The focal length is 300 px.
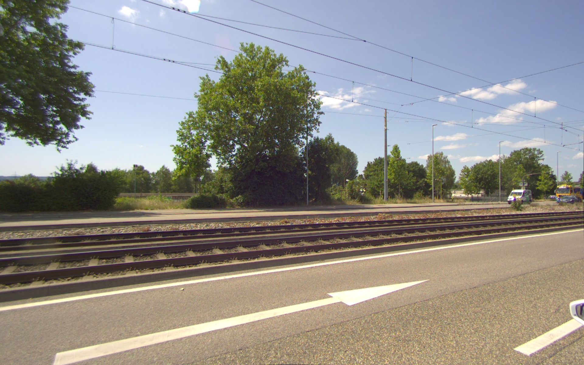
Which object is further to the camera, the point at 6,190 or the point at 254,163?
the point at 254,163

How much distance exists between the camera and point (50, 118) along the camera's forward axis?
72.9 feet

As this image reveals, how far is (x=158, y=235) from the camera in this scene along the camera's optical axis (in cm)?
872

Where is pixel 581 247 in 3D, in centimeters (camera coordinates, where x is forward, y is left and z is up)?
(785, -751, -159)

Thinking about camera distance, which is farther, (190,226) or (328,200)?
(328,200)

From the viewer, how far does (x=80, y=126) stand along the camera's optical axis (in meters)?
21.0

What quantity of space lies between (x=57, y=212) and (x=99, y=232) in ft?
37.3

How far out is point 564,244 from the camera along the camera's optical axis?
323 inches

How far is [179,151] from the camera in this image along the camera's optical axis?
25021 millimetres

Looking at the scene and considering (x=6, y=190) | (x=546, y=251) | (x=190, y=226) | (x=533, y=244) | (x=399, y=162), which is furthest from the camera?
(x=399, y=162)

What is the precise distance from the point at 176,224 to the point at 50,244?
4232mm

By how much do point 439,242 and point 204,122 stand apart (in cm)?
2215

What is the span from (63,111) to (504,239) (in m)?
25.9

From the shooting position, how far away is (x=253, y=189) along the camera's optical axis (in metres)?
28.3

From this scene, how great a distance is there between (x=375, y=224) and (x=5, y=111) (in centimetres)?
2664

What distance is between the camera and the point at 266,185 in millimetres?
28707

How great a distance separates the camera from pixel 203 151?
24.9 m

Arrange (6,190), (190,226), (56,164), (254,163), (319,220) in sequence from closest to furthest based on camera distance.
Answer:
1. (190,226)
2. (319,220)
3. (6,190)
4. (56,164)
5. (254,163)

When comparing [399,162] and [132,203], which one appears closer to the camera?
[132,203]

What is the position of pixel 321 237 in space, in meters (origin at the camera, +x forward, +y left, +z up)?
(9.74, -0.88, -1.64)

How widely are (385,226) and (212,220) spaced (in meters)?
7.05

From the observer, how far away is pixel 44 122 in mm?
22227

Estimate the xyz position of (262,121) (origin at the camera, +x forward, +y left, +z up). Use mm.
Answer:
(27617, 2893, 5599)
